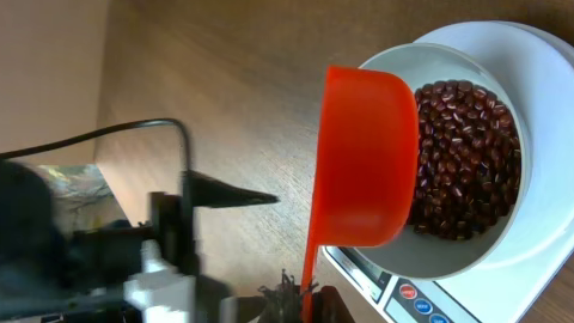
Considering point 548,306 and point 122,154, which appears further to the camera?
point 122,154

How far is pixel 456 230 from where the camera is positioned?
0.705 ft

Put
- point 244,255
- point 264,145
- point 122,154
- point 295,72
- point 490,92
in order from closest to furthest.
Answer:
point 490,92 < point 295,72 < point 264,145 < point 244,255 < point 122,154

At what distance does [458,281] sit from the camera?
240 mm

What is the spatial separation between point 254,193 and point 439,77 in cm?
17.4

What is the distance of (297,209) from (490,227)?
216mm

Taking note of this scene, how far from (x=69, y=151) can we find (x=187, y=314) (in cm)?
82.3

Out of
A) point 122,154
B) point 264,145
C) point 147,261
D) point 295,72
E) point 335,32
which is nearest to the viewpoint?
point 147,261

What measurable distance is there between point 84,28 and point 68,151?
0.28m

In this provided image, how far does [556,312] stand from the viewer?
0.22 metres

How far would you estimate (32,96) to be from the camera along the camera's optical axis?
835 mm

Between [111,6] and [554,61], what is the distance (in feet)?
2.80

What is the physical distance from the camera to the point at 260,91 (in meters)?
0.43

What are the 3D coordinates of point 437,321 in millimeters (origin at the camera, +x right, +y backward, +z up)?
(102, -256, -109)

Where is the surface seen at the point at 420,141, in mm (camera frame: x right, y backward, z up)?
(80, -226, 12)

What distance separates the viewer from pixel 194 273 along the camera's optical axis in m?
0.24

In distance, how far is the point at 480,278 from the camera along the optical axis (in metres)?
0.23

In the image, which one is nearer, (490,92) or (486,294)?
(490,92)

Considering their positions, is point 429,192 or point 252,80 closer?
point 429,192

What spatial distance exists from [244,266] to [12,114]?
661 mm

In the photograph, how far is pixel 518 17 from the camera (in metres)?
0.23

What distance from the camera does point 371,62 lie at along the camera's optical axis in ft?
0.69

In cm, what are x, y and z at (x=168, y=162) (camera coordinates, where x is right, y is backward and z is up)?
(-18.6, -62.8, -0.1)
